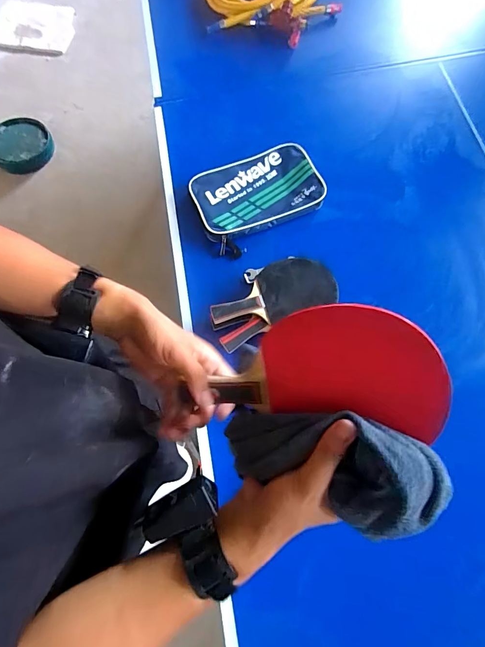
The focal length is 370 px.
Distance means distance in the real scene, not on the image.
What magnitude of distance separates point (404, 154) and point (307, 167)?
25.4 centimetres

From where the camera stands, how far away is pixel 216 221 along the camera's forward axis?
2.598 ft

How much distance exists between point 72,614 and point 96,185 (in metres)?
1.960

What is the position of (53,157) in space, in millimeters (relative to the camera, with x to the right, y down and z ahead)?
(-991, -872, 1887)

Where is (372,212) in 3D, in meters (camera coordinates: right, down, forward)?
(0.292, -0.250, 0.833)

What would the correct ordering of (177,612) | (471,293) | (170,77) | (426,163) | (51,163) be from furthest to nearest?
(51,163) → (170,77) → (426,163) → (471,293) → (177,612)

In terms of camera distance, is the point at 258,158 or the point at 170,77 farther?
the point at 170,77

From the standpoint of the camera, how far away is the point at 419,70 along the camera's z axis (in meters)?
0.997

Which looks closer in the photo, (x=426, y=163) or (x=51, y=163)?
(x=426, y=163)

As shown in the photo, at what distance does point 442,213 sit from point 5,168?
6.650 feet

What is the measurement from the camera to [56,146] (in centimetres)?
191.5

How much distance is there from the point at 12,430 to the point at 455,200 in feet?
3.095

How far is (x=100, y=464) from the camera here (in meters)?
0.298

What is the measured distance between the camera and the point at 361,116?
954 mm

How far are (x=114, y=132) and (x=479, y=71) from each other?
1653mm

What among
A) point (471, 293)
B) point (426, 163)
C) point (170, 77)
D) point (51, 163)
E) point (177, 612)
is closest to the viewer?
point (177, 612)

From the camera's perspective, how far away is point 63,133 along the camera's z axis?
193.2 cm

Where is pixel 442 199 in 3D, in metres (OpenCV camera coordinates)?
(0.451, -0.281, 0.843)

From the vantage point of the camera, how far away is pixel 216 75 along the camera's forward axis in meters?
1.024

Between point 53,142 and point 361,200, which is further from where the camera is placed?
point 53,142

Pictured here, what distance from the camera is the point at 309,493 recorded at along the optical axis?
31.3cm

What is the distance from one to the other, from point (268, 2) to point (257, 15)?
0.153ft

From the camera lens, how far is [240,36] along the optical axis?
1.044 metres
